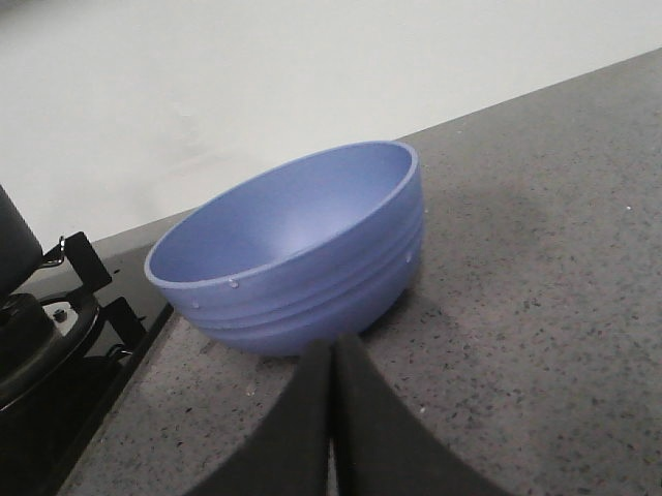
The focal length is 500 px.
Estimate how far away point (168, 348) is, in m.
0.33
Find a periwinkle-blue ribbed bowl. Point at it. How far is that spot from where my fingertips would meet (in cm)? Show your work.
Where the fingertips would meet: at (337, 374), depth: about 11.7 cm
Periwinkle-blue ribbed bowl: at (304, 252), depth: about 19.5 cm
Ahead = object depth - fingertip depth = 19.5 - 11.7 = 7.8 cm
Right of the fingertips: about -1.2 cm
Down from the fingertips: about -2.6 cm
Straight-line distance = sqrt(ahead^2 + right^2 + down^2) = sqrt(7.8^2 + (-1.2)^2 + (-2.6)^2) = 8.3 cm
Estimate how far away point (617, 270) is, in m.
0.24
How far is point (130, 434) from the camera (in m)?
0.26
